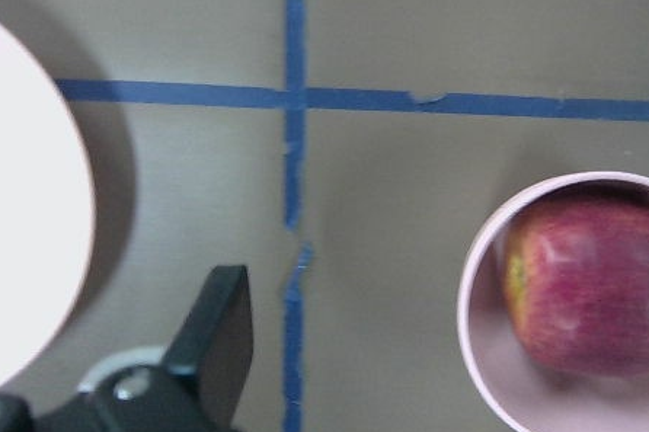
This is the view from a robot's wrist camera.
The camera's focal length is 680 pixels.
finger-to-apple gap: 5 inches
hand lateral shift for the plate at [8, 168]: Left: 8 inches
